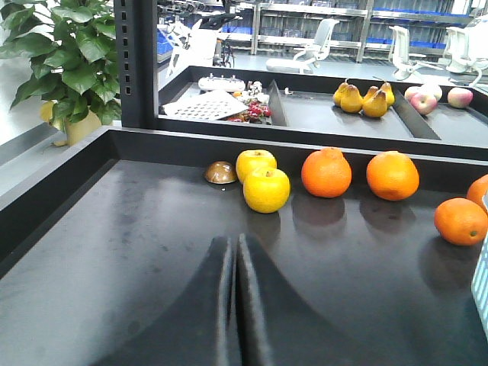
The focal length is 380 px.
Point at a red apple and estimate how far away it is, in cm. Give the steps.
Position in the image: (424, 102)
Edges: (416, 93), (432, 110)
Size in the image = √((432 - 416)² + (110 - 93)²) = 23 px
Actual size ≈ 8.6 cm
Depth = focal length × actual size / size in the image = 380 × 8.6 / 23 = 142.1 cm
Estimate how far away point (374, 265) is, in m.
0.561
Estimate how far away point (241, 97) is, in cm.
130.7
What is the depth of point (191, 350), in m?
0.061
